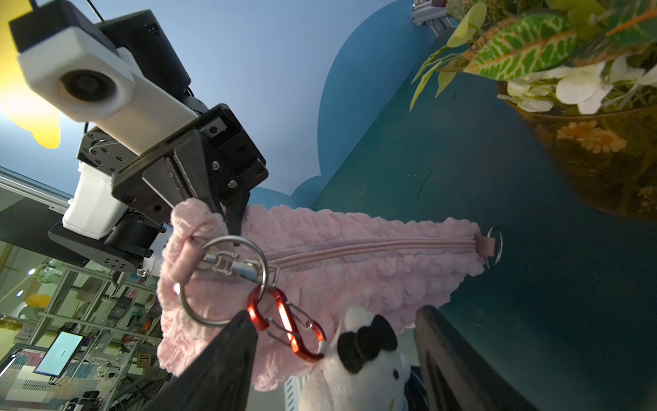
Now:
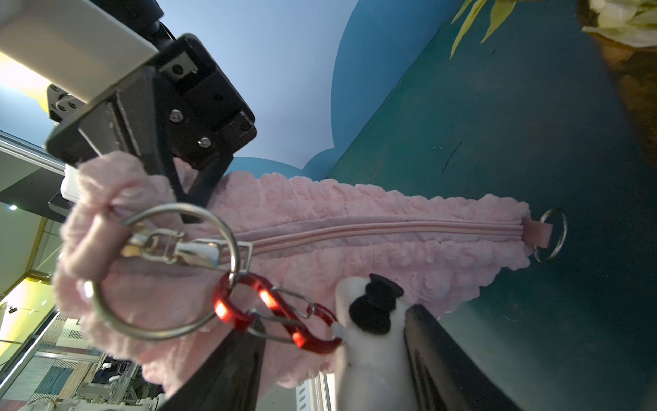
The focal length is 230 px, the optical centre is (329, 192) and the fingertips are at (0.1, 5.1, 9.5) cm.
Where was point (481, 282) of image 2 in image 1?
[449, 288]
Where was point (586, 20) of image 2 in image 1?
[501, 88]
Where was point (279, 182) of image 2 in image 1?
[288, 213]
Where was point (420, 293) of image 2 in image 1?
[403, 297]
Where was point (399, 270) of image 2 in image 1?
[385, 279]
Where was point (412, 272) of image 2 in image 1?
[396, 280]
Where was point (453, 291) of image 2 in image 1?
[428, 296]
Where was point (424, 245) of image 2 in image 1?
[402, 259]
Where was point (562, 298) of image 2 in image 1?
[514, 302]
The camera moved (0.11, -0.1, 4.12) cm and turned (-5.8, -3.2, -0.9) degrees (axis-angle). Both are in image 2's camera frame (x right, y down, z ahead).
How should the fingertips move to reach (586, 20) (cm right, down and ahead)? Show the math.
Same point in image 1: (501, 88)
Lens distortion: small
Corrected for the turn = (501, 88) rotated by (5.8, 3.2, 0.9) degrees = (534, 56)
Disparity in x = 534 − 586 = -52 px
Pixels from centre = 534 − 329 = 205 px
Depth = (focal length × move right − pixels from centre × move ahead) ÷ disparity = (230 × 0.11 − 205 × 4.12) ÷ (-52) = (25.3 − 844.6) ÷ (-52) = -819.3 ÷ (-52) = 15.8 cm
Right of the camera ≈ 17.8 cm
Down from the camera ≈ -11.0 cm
Offset = (right, down, depth) − fingertips = (17.8, -11.0, 15.8) − (0.1, 5.1, 9.5) = (17.7, -16.1, 6.3) cm
Between the fingers? no
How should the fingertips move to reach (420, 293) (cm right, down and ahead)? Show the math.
Same point in image 1: (403, 297)
Lens distortion: small, but non-square pixels can throw off triangulation
Depth by eye ≈ 15.9 cm
Right of the camera ≈ 6.3 cm
Down from the camera ≈ 6.5 cm
Offset = (right, down, depth) − fingertips = (6.3, 6.5, 15.9) − (0.1, 5.1, 9.5) = (6.2, 1.4, 6.4) cm
Between the fingers? no
